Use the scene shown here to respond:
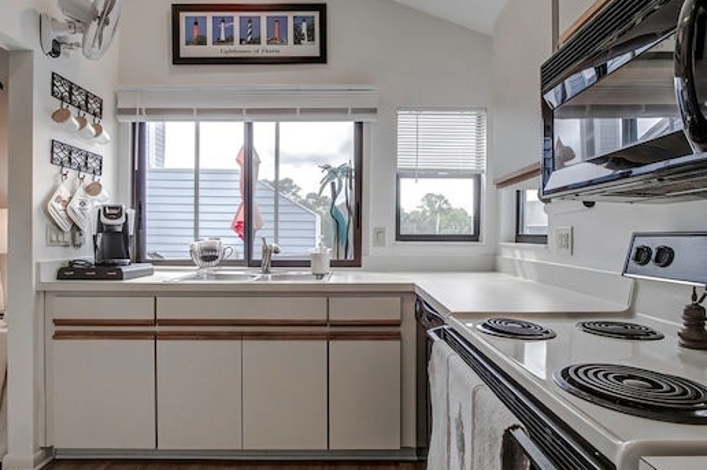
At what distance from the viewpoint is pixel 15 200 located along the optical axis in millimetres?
1878

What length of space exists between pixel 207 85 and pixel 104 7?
714 millimetres

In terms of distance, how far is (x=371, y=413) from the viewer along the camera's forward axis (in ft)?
6.68

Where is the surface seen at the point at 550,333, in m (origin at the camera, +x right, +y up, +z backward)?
(0.47, -0.24, -1.02)

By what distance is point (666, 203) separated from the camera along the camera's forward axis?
3.82 feet

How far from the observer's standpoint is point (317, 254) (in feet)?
7.73

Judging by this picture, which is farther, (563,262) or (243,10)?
(243,10)

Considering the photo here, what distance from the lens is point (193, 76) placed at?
103 inches

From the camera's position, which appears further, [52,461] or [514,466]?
[52,461]

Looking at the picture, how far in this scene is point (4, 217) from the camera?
2150mm

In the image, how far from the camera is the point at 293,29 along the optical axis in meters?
2.60

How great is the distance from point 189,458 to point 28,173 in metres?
1.56

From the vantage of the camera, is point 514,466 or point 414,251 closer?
point 514,466

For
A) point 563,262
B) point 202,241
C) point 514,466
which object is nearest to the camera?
point 514,466

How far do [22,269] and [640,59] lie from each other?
7.84ft

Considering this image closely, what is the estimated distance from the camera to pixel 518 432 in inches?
27.9

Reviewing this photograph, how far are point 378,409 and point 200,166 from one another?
1854mm

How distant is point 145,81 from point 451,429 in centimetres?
263

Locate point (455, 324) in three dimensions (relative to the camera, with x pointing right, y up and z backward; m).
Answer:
(0.28, -0.25, -1.17)

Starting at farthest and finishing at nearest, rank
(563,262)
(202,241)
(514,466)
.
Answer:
(202,241) > (563,262) > (514,466)

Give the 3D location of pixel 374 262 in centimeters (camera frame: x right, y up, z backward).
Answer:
(13, -17, -265)

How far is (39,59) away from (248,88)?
1.05 metres

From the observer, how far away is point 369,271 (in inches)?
103
